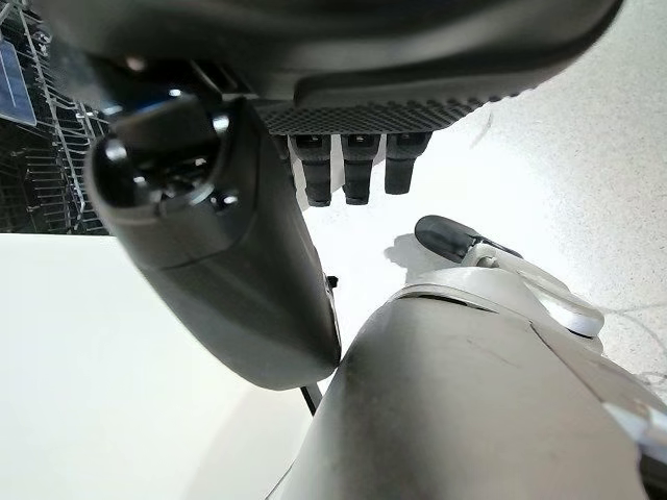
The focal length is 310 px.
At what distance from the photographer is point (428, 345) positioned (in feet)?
0.259

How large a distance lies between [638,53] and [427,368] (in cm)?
78.0

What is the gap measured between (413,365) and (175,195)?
60mm

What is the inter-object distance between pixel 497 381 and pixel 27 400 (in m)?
0.413

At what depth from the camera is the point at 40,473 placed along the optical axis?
0.277 meters

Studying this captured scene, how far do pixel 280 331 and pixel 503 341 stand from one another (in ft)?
0.200

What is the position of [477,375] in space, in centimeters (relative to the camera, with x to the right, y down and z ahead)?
(3.2, 2.5, 7.0)

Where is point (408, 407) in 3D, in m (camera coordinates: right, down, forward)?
(0.015, 0.029, 0.063)

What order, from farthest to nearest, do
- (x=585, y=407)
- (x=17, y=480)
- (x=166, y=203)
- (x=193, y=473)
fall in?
1. (x=193, y=473)
2. (x=17, y=480)
3. (x=585, y=407)
4. (x=166, y=203)

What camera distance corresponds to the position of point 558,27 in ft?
0.152

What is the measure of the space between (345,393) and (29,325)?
0.415 metres

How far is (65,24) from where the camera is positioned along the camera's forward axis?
42 millimetres

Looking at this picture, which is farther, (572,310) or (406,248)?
(406,248)

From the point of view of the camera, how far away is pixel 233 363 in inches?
2.95

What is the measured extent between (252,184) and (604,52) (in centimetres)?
77.7

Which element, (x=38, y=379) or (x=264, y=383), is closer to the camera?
(x=264, y=383)

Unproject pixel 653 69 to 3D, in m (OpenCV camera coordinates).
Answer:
(0.549, -0.328, 0.526)

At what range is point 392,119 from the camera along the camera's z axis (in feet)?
0.252

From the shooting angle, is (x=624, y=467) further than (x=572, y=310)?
No

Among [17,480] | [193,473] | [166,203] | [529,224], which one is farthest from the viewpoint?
[529,224]

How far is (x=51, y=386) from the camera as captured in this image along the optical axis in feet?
1.053

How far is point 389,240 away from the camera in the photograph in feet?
2.175

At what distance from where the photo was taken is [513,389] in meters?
0.067
